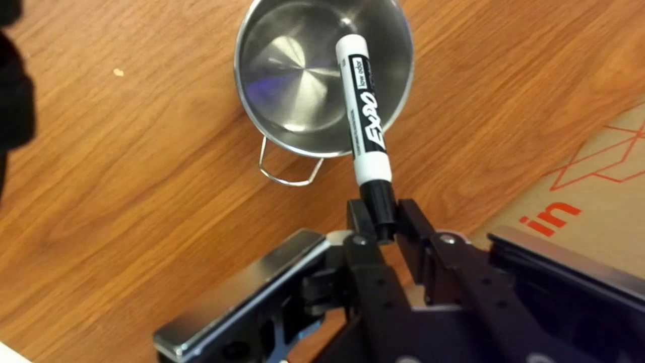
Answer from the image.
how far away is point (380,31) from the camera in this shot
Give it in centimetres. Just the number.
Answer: 20.6
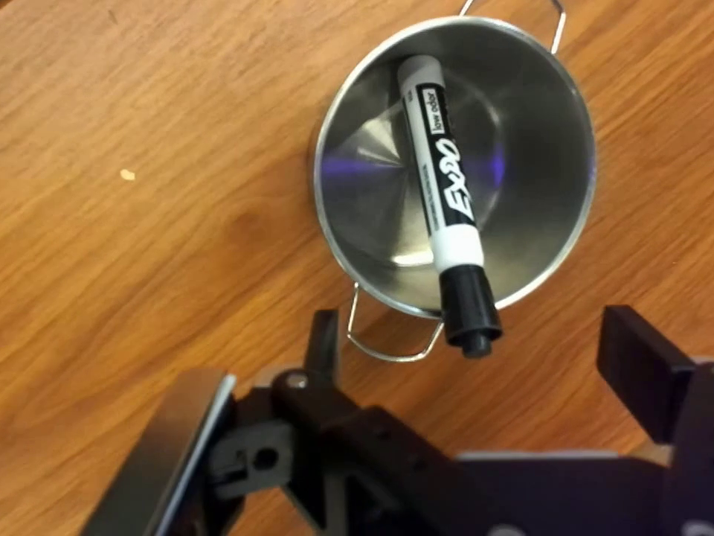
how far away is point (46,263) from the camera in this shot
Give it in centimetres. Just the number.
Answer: 22.3
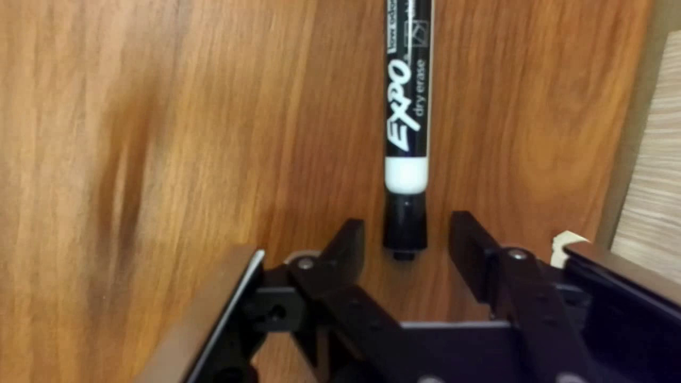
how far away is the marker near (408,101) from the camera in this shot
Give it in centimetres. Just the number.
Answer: 14.4
